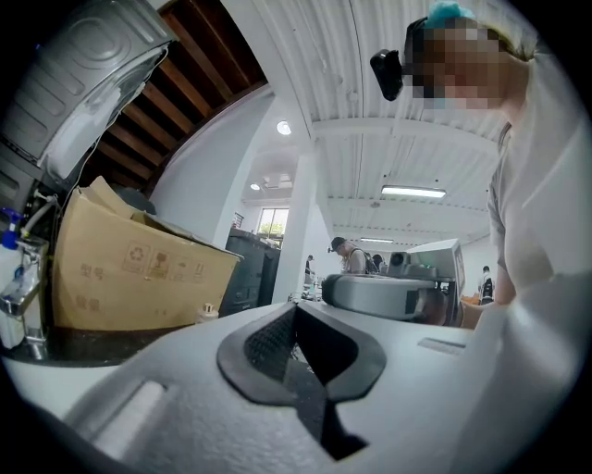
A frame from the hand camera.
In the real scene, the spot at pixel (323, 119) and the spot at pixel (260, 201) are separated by 21.5 ft, point to point.
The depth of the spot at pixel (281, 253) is 5.0 ft.
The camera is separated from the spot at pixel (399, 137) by 4.7 ft.
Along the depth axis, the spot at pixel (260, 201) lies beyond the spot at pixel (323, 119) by 20.1 ft.
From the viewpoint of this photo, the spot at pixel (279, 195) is 23.5 ft away.
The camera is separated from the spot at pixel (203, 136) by 4.3 ft.
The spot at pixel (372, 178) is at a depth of 7.9 ft.
